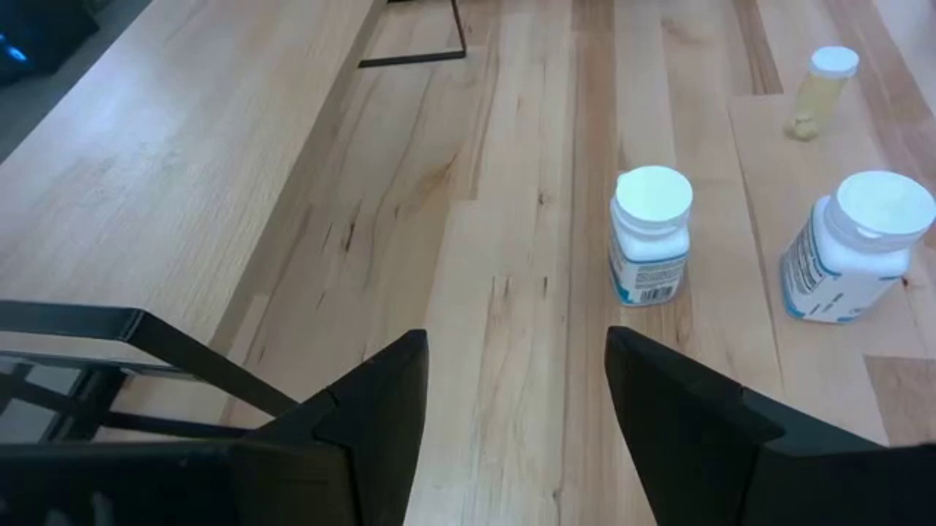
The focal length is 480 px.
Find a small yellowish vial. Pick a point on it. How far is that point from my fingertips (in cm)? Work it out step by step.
Where the fingertips would meet: pixel (516, 350), depth ≈ 11.0 cm
Small yellowish vial: pixel (834, 63), depth ≈ 30.3 cm
Forward = object depth - fingertip depth = 30.3 - 11.0 = 19.3 cm
Right of the fingertips ≈ 22.4 cm
Down from the fingertips ≈ -15.2 cm
Distance = √(forward² + right² + down²) = √(19.3² + 22.4² + (-15.2)²) = 33.2 cm
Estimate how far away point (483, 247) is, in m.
0.353
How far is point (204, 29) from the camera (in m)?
0.313
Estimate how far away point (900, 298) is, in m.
0.275
